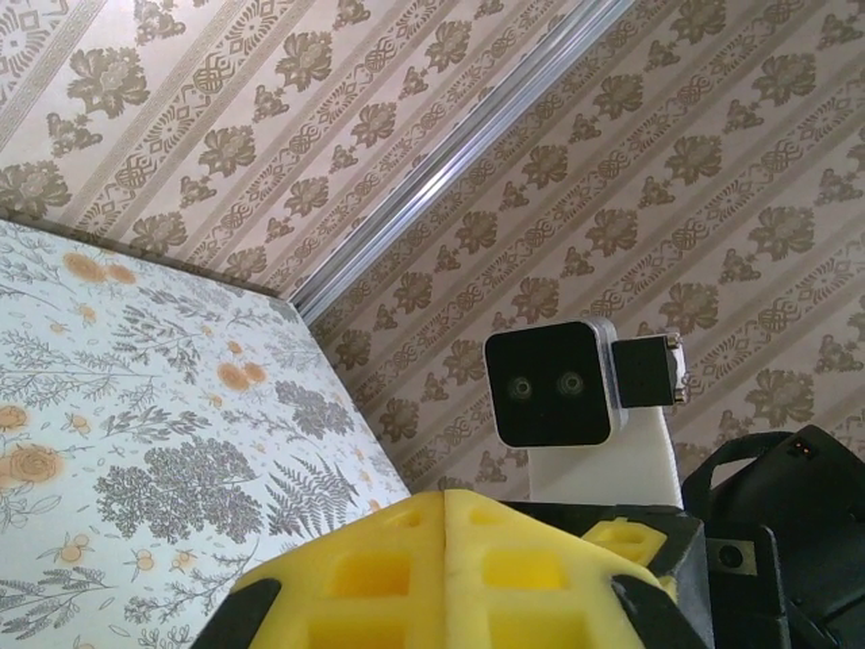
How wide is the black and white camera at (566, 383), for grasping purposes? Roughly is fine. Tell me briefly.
Just about 4 cm.
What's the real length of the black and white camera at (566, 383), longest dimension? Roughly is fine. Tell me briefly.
My estimate is 6 cm.
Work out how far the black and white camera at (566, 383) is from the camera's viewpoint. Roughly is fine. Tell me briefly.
Around 17 cm.
